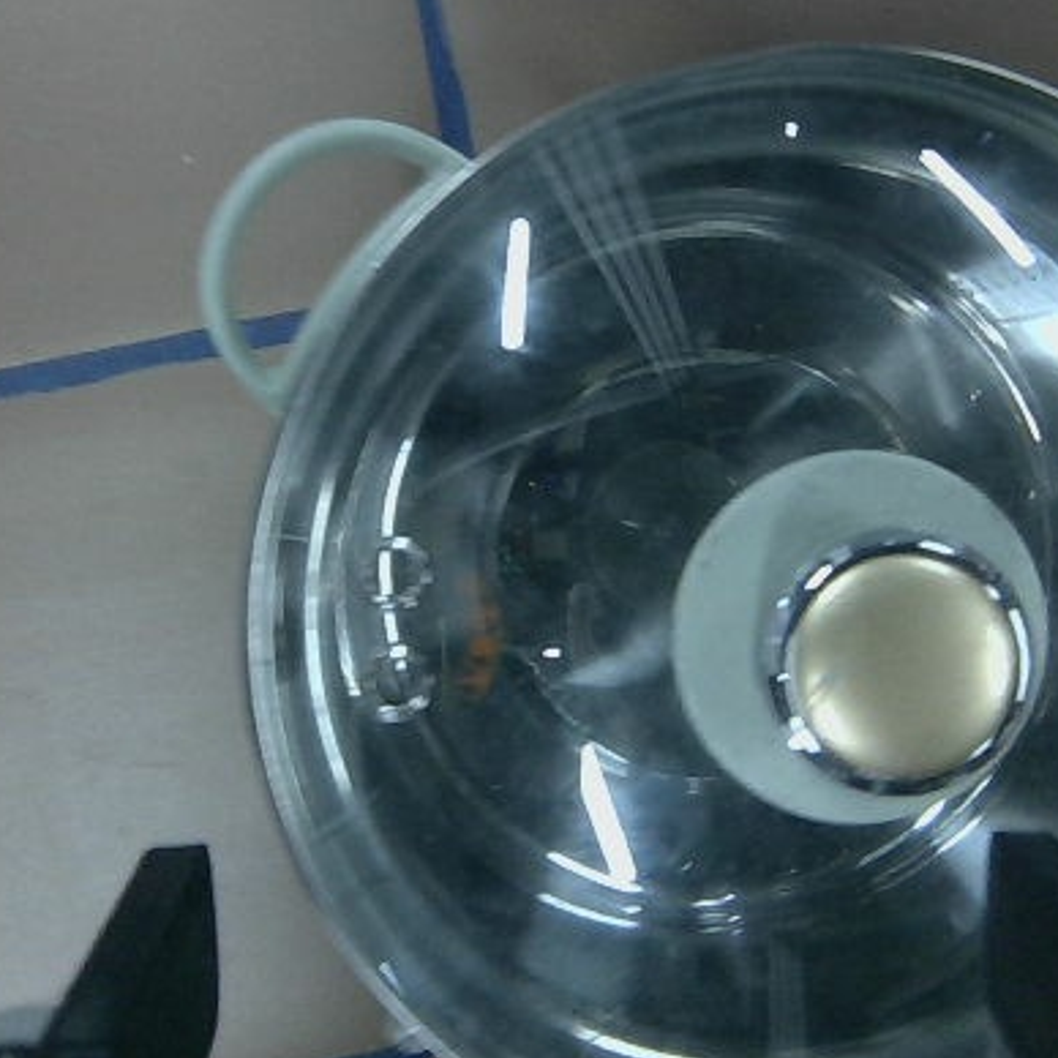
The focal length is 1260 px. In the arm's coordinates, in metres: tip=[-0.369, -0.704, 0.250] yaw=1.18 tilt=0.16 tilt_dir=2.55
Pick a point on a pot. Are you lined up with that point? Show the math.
Pot: at (816, 473)
Where the gripper would land: (514, 626)
Gap right in the picture ≈ 0.052 m
Gap up in the picture ≈ 0.050 m
Picture right, in the arm's axes = (cos(yaw), sin(yaw)) = (cos(1.18), sin(1.18)) = (0.381, 0.925)
Picture up, in the arm's axes = (-sin(yaw), cos(yaw)) = (-0.925, 0.381)
Move = gap right × picture right + gap up × picture up = 0.052 × (0.381, 0.925) + 0.050 × (-0.925, 0.381) = (-0.026, 0.067) m
Target = tip + move = (-0.369, -0.704) + (-0.026, 0.067) = (-0.395, -0.637) m
Distance to move = √((-0.026)² + 0.067²) = 0.072 m
Lined up (within 0.02 m)? 0.072 ≥ 0.02, so no
